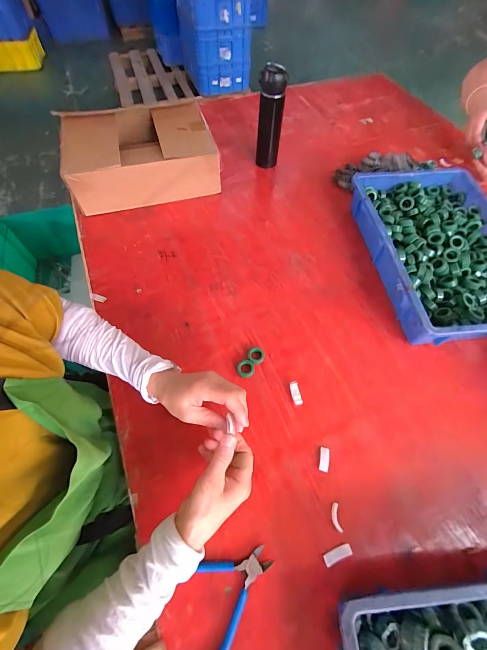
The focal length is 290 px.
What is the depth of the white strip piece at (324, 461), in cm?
44.6
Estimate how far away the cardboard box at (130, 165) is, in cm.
72.2
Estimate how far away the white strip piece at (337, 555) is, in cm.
38.7
